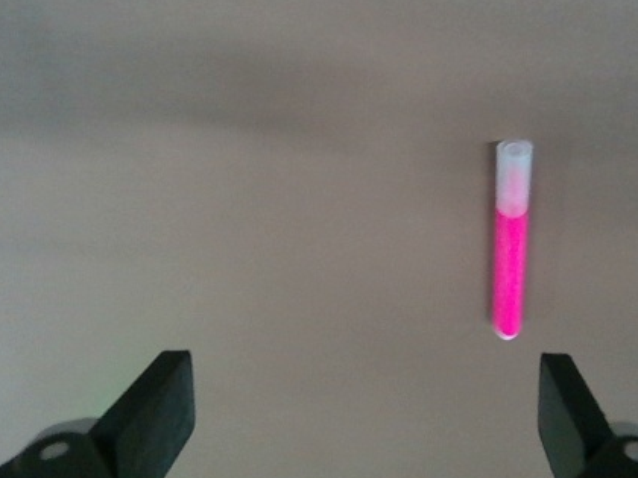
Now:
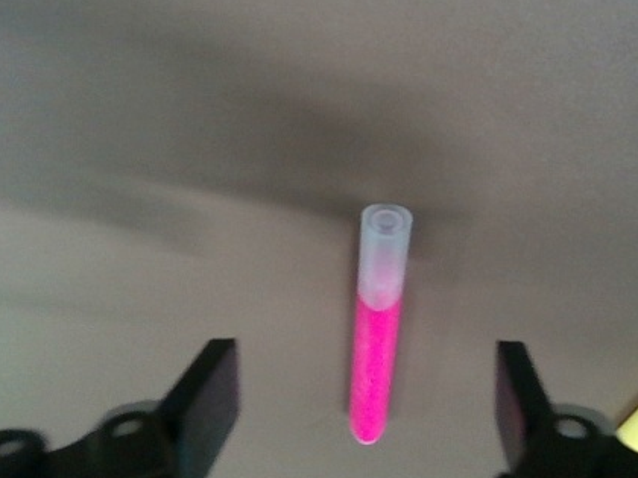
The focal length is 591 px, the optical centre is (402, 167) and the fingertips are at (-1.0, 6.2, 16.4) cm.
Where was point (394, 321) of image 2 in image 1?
[525, 225]
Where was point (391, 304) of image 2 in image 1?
[522, 213]
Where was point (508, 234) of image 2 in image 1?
[598, 148]
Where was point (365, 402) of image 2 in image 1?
[506, 301]
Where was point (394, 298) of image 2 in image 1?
[524, 207]
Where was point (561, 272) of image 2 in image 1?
out of view
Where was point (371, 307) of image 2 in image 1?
[507, 216]
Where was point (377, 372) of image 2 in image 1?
[514, 272]
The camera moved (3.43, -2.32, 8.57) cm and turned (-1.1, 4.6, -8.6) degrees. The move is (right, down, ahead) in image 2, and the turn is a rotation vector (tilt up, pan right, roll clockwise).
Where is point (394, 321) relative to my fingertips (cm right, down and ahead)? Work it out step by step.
Same point in image 1: (525, 225)
Lens distortion: small
Corrected for the turn = (525, 225) rotated by (1.1, -4.6, 8.6) degrees = (467, 227)
Shift in y = 227 - 321 = -94 px
Pixels from centre = 227 - 167 = 60 px
Depth = (focal length * move down - pixels from centre * move ahead) / shift = (591 * (-2.32) - 60 * 8.57) / (-94) = (-1371.12 - 514.2) / (-94) = -1885.32 / (-94) = 20.1 cm
Right of the camera = (x - centre x) * depth / focal length = (394 - 402) * 20.1 / 591 = -0.3 cm
Down from the camera = (y - centre y) * depth / focal length = (321 - 167) * 20.1 / 591 = 5.2 cm
From the fingertips = (right, down, depth) - fingertips = (-0.3, 5.2, 20.1) - (-1.0, 6.2, 16.4) = (0.7, -1.0, 3.7) cm
Between the fingers? no
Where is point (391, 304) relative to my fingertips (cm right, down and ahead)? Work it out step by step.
Same point in image 1: (522, 213)
Lens distortion: small
Corrected for the turn = (522, 213) rotated by (1.1, -4.6, 8.6) degrees = (466, 215)
Shift in y = 215 - 304 = -89 px
Pixels from centre = 215 - 167 = 48 px
Depth = (focal length * move down - pixels from centre * move ahead) / shift = (591 * (-2.32) - 48 * 8.57) / (-89) = (-1371.12 - 411.36) / (-89) = -1782.48 / (-89) = 20.0 cm
Right of the camera = (x - centre x) * depth / focal length = (391 - 402) * 20.0 / 591 = -0.4 cm
Down from the camera = (y - centre y) * depth / focal length = (304 - 167) * 20.0 / 591 = 4.6 cm
From the fingertips = (right, down, depth) - fingertips = (-0.4, 4.6, 20.0) - (-1.0, 6.2, 16.4) = (0.6, -1.6, 3.6) cm
Between the fingers? no
